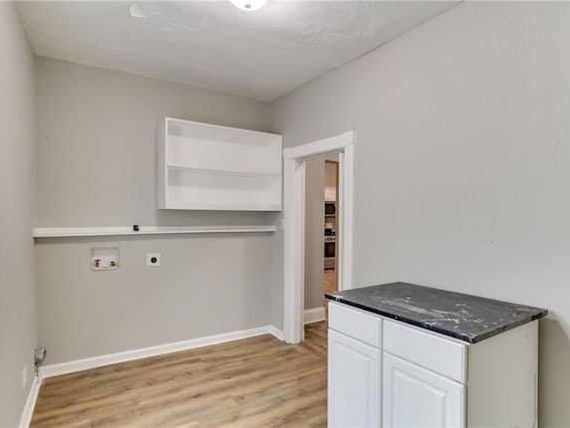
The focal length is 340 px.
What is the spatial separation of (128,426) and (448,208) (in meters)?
2.42

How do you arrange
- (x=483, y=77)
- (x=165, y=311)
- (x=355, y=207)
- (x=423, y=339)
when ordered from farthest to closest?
(x=165, y=311)
(x=355, y=207)
(x=483, y=77)
(x=423, y=339)

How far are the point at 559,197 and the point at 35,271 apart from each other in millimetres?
3461

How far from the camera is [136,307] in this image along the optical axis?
120 inches

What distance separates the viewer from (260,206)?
3629mm

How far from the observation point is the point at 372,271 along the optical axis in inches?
102

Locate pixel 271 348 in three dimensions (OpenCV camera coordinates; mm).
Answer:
(-138, 1338, 3372)

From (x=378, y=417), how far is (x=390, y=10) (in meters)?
2.28

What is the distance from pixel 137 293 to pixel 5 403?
1.45 meters

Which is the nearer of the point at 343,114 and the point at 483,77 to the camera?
the point at 483,77

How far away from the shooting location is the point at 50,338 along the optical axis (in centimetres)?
270

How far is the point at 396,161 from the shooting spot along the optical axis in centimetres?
242

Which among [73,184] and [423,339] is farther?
[73,184]

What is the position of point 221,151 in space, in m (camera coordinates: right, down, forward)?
(-0.65, -0.64, 3.42)

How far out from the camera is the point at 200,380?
2688 mm

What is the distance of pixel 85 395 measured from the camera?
2436mm

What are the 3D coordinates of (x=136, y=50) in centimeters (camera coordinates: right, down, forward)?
(-115, -126, 257)

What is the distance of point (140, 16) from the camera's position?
2.11 meters

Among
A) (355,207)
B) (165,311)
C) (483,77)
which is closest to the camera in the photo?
(483,77)

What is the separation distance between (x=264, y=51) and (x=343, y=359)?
2236mm

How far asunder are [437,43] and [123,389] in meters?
3.27

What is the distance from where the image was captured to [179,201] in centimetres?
326

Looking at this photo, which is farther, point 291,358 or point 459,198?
point 291,358
